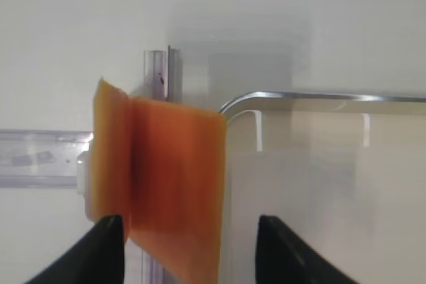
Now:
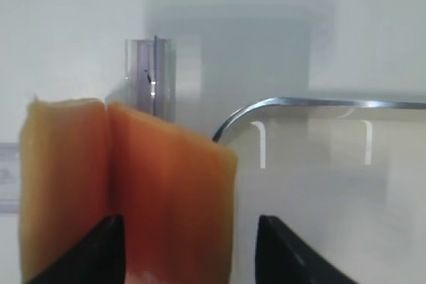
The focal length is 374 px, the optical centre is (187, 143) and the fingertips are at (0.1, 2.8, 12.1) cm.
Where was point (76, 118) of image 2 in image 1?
[120, 101]
